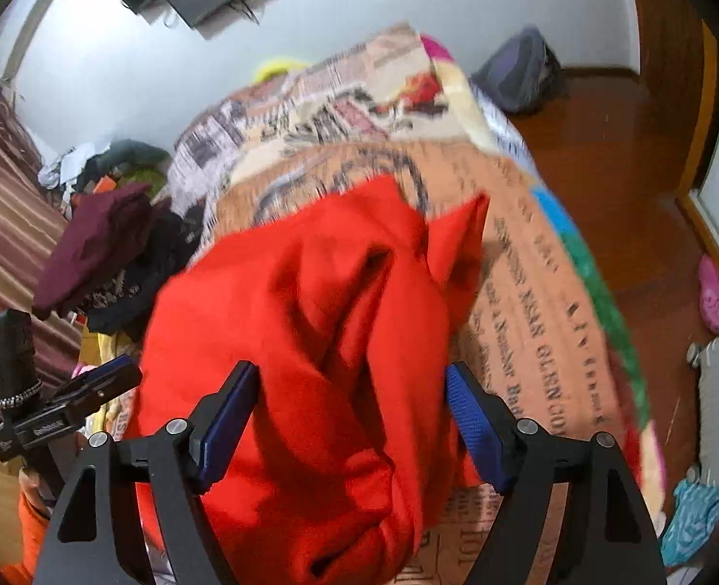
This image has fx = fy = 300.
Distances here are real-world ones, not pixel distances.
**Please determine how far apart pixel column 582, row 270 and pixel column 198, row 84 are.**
The distance is about 163.6 centimeters.

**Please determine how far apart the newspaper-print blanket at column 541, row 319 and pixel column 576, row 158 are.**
The distance is about 103.2 centimeters.

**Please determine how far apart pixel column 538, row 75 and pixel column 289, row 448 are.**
The distance is about 139.8 centimeters.

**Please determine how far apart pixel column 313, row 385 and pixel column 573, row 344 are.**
The distance is about 14.6 centimeters.

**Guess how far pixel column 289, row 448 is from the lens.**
Roughly 10.2 centimeters from the viewpoint.

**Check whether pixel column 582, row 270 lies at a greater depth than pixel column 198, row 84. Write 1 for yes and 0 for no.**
0

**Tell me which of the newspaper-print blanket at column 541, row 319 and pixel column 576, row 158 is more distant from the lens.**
That's pixel column 576, row 158.

